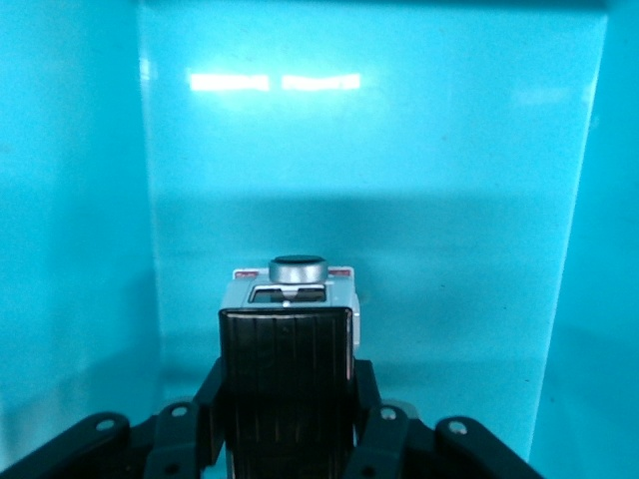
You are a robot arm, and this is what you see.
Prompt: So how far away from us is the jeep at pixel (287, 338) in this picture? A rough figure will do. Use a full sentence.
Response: The distance between the lens and the jeep at pixel (287, 338) is 12cm.

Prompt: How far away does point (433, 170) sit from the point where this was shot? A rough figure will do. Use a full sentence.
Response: From where the picture was taken, point (433, 170) is about 19cm away.

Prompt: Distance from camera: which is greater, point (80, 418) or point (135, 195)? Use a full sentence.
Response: When point (80, 418) and point (135, 195) are compared by camera distance, the farther is point (135, 195).

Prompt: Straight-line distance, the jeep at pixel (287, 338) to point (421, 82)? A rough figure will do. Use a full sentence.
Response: Taking depth into account, the jeep at pixel (287, 338) and point (421, 82) are 14cm apart.

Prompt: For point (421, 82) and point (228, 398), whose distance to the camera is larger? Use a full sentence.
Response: Comparing point (421, 82) with point (228, 398), the object at greater depth is point (421, 82).

